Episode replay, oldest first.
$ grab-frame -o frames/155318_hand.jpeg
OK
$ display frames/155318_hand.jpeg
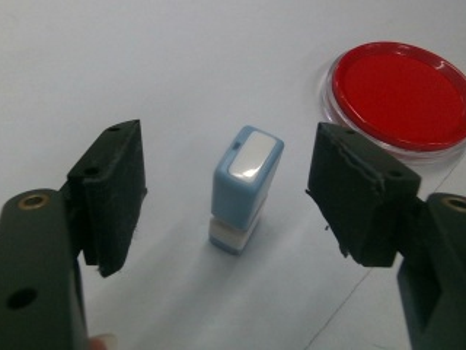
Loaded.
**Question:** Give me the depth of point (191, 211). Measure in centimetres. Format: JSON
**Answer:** {"value_cm": 14.3}

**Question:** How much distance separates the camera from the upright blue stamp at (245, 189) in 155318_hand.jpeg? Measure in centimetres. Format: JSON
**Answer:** {"value_cm": 9.2}

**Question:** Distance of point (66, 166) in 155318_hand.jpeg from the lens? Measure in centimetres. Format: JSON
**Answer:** {"value_cm": 14.7}

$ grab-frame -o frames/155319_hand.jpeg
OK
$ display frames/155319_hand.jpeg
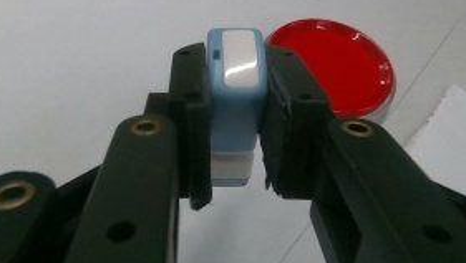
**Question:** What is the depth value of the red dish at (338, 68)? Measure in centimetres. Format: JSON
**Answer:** {"value_cm": 21.1}

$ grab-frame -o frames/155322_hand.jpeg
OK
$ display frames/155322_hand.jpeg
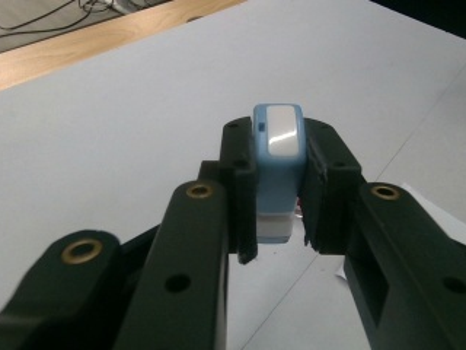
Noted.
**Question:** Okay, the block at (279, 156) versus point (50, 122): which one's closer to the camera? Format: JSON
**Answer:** {"value": "block at (279, 156)"}

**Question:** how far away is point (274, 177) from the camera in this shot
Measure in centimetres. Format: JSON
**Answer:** {"value_cm": 10.1}

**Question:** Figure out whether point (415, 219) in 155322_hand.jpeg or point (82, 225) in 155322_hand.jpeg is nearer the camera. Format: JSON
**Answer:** {"value": "point (415, 219) in 155322_hand.jpeg"}

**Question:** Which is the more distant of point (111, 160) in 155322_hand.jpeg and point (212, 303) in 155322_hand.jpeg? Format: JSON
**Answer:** {"value": "point (111, 160) in 155322_hand.jpeg"}

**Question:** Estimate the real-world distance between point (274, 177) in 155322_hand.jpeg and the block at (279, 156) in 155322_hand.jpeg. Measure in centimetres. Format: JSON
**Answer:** {"value_cm": 0.7}

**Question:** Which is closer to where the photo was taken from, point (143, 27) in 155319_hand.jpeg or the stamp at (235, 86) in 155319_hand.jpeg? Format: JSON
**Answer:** {"value": "stamp at (235, 86) in 155319_hand.jpeg"}

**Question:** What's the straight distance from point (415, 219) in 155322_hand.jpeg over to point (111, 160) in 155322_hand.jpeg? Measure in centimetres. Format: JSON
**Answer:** {"value_cm": 22.1}

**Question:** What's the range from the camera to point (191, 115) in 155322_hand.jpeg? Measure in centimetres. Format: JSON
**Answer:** {"value_cm": 28.4}

